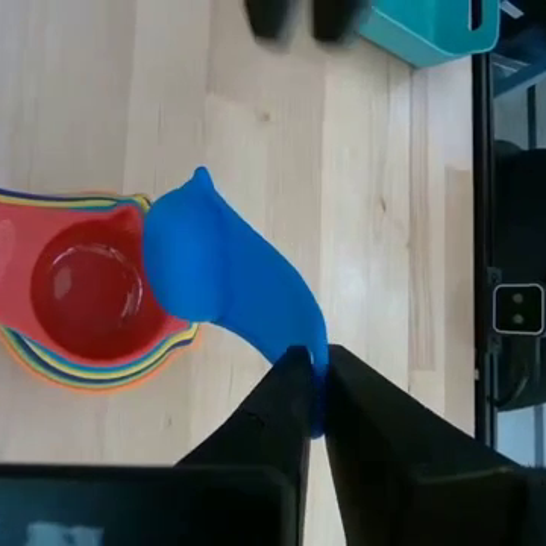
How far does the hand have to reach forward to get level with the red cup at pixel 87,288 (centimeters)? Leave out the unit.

9.7

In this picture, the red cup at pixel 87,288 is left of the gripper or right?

left

